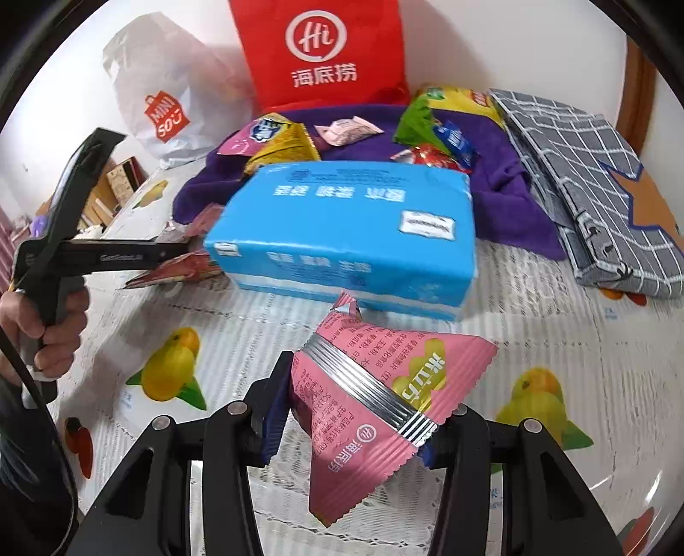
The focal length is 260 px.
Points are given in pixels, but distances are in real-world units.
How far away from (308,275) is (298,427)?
0.274 ft

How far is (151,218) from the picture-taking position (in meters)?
0.29

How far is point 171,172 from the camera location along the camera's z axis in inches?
14.67

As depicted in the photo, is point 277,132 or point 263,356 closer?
point 263,356

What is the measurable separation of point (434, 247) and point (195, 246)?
200 millimetres

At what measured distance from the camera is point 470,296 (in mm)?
159

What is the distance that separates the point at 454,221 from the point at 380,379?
8.7 centimetres

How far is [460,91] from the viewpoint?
0.29 m

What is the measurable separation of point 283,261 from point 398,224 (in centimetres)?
6.3

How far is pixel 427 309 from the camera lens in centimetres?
14.2

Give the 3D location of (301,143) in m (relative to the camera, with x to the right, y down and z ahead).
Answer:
(-0.044, -0.142, 0.223)

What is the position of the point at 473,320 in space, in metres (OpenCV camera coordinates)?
(0.079, 0.019, 0.149)

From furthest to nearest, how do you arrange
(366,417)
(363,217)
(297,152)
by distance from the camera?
(297,152) → (363,217) → (366,417)

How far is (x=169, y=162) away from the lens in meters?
0.38

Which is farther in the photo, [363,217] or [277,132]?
[277,132]

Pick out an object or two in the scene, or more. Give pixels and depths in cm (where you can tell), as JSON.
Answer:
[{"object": "white shopping bag", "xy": [166, 99], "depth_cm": 25.8}, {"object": "blue tissue pack", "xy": [350, 231], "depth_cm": 12.5}, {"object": "pink triangular snack packet", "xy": [375, 384], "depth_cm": 7.4}, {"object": "red bag", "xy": [325, 51]}, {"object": "grey checked cloth", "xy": [586, 184]}]

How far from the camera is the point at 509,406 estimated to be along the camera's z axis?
0.12 meters

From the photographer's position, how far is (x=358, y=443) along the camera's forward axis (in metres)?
0.07
